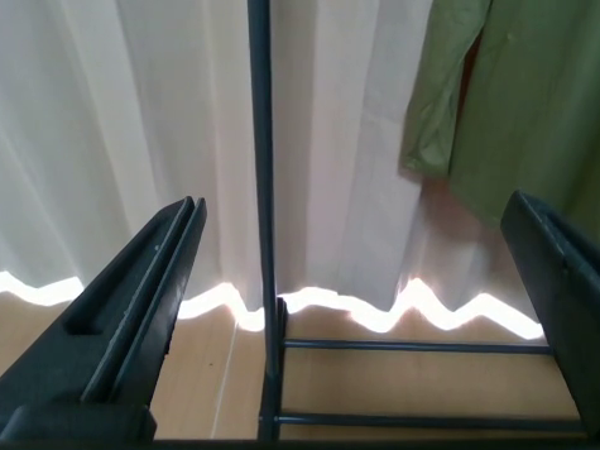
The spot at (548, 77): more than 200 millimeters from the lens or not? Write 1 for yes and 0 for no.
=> 1
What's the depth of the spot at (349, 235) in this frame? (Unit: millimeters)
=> 796
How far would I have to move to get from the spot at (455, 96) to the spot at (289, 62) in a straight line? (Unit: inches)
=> 9.3
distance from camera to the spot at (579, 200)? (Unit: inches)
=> 18.7
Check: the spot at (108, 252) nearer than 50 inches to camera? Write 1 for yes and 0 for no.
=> 1
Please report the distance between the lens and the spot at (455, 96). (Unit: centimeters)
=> 52.1
